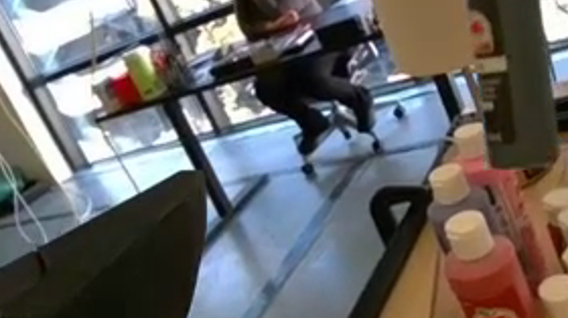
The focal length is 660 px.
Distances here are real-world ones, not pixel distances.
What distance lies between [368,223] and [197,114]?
207.3 centimetres

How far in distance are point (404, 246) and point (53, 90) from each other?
4.58m

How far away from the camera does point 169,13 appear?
425.7 centimetres

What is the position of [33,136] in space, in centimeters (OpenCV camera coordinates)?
(-182.5, -17.6, 493.8)

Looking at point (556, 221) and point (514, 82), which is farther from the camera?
point (556, 221)

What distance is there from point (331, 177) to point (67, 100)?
2464 millimetres

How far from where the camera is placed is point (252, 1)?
2890mm

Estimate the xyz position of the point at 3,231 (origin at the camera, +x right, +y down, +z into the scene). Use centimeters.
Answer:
(-187.6, 47.5, 460.2)

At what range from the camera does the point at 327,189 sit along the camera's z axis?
3185 mm

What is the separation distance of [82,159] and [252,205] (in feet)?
7.13

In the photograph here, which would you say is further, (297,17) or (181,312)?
(297,17)

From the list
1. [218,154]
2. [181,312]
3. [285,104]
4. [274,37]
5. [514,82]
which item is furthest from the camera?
[218,154]

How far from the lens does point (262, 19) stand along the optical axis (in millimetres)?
2902

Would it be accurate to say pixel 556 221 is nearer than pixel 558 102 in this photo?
Yes

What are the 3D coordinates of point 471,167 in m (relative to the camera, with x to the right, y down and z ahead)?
(0.157, 0.006, 0.542)

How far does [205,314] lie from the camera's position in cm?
264.7

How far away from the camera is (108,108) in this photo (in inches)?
113.08

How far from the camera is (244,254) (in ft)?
9.72

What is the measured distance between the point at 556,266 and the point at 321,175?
2.90 metres

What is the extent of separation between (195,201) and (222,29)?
13.616 feet

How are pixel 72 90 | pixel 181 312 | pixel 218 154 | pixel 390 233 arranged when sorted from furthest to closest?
1. pixel 72 90
2. pixel 218 154
3. pixel 390 233
4. pixel 181 312

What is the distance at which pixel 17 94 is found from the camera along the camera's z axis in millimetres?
4931

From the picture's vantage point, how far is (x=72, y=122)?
496.7 centimetres
